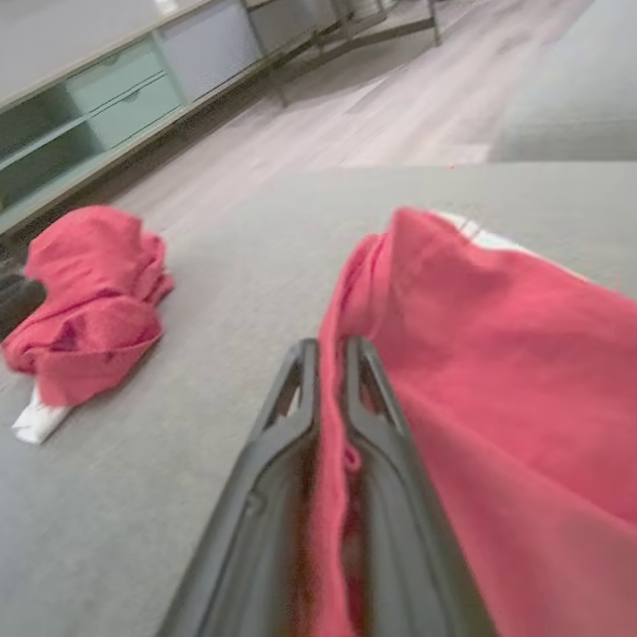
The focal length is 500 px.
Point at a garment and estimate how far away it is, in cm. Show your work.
Pixel: (80, 342)
Opposite edges: (63, 406), (118, 211)
Span in pixels = √((118 - 63)² + (406 - 211)²) = 203 px
Actual span ≈ 15.4 cm
Distance = focal length · actual span / span in pixels = 500 · 15.4 / 203 = 37.9 cm
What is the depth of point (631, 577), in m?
0.124
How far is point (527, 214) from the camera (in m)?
0.323
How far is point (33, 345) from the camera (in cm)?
35.5
